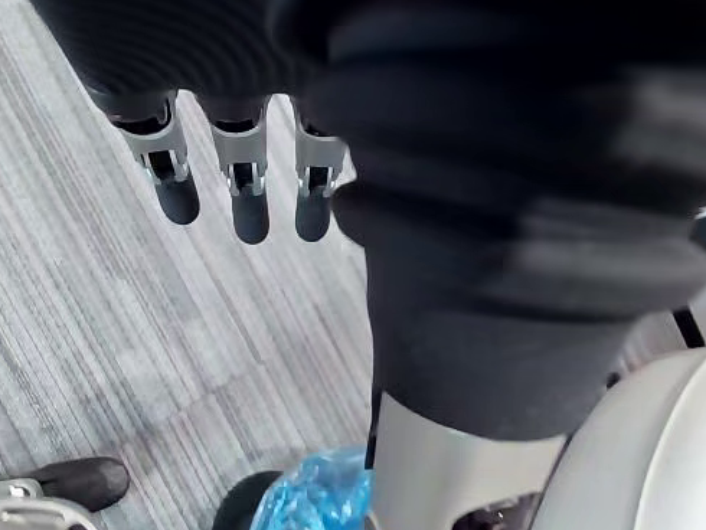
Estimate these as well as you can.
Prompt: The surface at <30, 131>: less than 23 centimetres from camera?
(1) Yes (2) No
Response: 2

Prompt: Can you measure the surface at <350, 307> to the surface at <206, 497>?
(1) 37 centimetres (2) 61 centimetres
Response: 1

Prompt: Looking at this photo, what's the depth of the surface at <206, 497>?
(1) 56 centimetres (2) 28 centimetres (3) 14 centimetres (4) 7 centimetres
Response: 1

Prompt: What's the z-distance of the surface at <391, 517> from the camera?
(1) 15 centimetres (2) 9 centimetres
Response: 2

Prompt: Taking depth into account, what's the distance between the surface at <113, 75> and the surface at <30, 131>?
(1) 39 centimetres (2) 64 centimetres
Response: 2

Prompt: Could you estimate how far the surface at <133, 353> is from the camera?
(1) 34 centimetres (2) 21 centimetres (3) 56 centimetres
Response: 3

